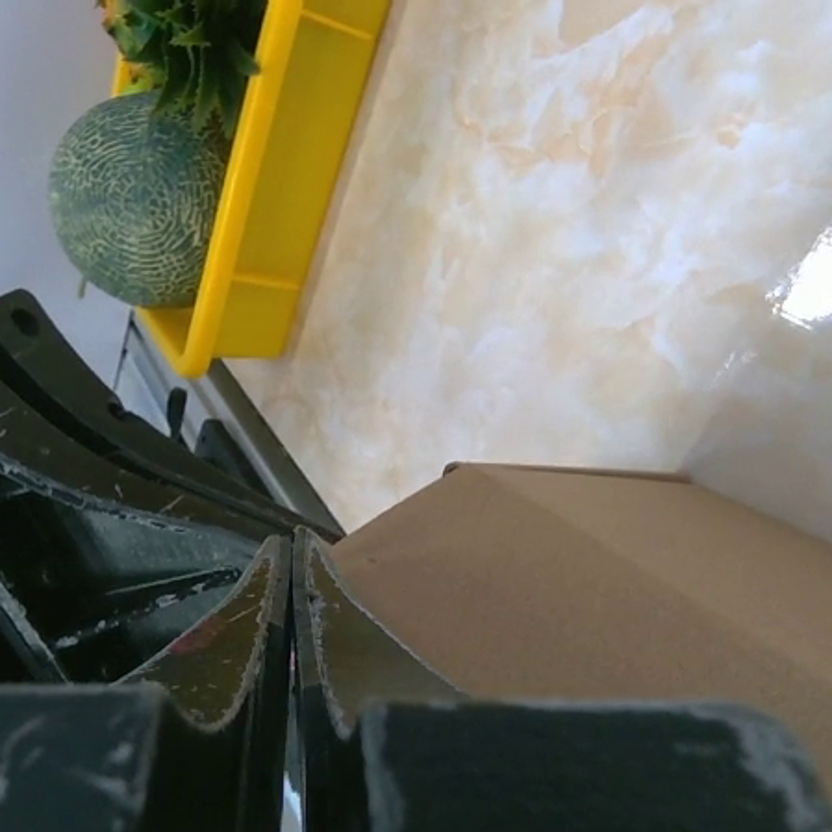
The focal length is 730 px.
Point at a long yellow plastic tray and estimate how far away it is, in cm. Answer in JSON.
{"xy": [315, 50], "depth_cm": 32.9}
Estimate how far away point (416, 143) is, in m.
0.33
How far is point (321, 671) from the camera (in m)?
0.08
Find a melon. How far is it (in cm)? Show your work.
Location: (138, 175)
Edge pixels: (110, 292), (155, 94)
Size in pixels = sqrt((155 - 110)^2 + (292 - 94)^2) = 203 px
Actual size ≈ 10.5 cm
Depth = focal length * actual size / size in pixels = 730 * 10.5 / 203 = 37.8 cm
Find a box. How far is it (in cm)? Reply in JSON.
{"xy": [532, 582], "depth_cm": 13.7}
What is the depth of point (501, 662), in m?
0.12
